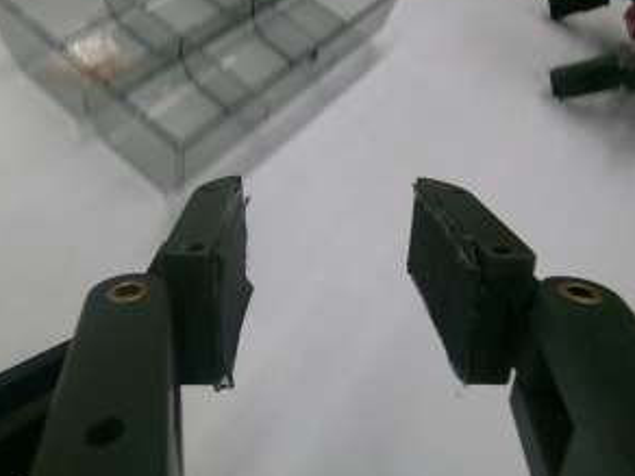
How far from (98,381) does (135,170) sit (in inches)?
7.32

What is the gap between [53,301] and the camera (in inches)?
7.41

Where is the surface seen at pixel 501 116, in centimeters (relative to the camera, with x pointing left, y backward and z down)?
(-12.2, -31.7, -8.1)

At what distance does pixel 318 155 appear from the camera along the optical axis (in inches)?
10.21

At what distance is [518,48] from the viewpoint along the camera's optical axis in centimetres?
35.9

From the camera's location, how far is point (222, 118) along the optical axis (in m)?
0.21

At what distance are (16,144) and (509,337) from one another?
228 millimetres

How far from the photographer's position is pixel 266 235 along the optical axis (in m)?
0.23

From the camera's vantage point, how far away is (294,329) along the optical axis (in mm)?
212

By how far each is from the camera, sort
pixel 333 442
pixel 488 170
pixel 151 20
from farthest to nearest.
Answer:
pixel 488 170 → pixel 151 20 → pixel 333 442

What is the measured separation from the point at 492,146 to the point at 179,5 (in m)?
0.21

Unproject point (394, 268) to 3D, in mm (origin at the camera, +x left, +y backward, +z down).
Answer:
(-39, -241, 15)

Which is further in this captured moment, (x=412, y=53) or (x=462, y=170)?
(x=412, y=53)

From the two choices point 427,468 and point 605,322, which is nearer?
point 605,322

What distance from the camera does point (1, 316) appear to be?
18.0 cm

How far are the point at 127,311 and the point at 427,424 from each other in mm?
172

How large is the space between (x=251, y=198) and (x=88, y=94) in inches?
3.46

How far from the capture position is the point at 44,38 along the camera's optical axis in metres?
0.19

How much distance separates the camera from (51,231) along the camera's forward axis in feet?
0.66

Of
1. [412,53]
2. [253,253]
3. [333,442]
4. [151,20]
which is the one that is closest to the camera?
[333,442]

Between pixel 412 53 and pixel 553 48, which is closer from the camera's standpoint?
pixel 412 53

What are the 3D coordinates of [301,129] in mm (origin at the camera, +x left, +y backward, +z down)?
(9, -264, -61)

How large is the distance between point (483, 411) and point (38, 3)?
0.965ft
